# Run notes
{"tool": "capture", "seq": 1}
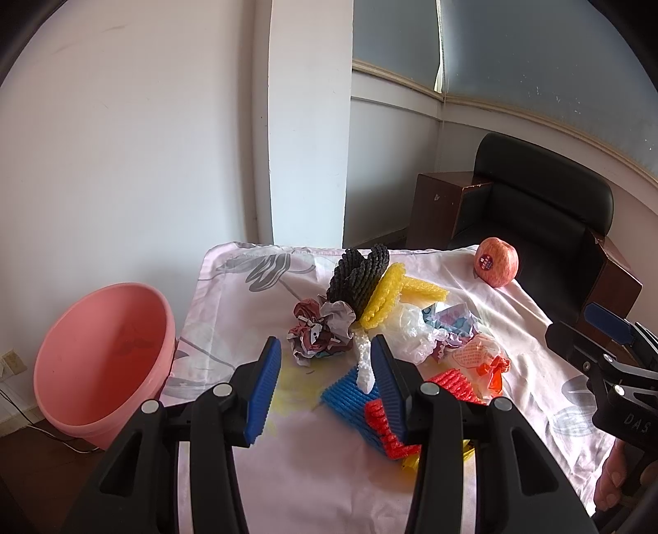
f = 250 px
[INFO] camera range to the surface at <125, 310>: 0.282 meters
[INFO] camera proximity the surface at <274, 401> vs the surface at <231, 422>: the surface at <231, 422>
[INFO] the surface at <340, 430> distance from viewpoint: 0.183 meters
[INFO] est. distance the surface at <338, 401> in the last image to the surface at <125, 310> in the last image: 0.321 meters
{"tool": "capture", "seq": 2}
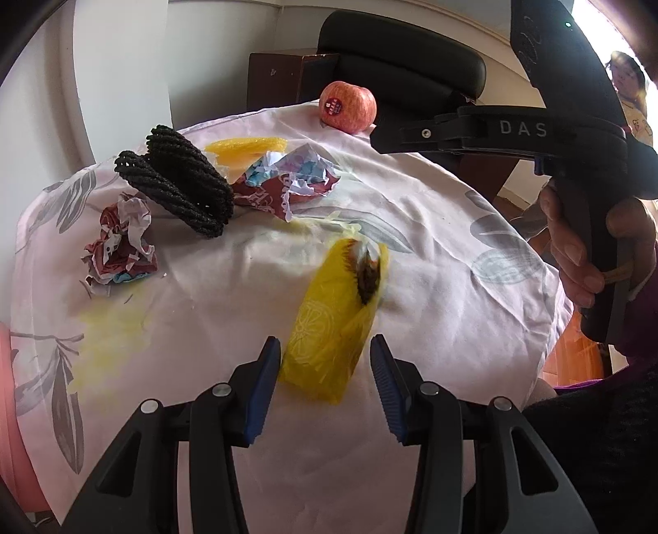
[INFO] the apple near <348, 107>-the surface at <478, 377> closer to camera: the surface at <478, 377>
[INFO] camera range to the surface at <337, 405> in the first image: 0.194 meters
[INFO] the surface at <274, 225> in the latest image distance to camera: 0.190 meters
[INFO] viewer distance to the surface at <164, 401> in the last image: 0.105 meters
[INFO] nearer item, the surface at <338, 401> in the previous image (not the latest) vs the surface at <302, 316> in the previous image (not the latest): the surface at <338, 401> in the previous image (not the latest)
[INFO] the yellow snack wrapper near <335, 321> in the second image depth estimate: 0.124 meters
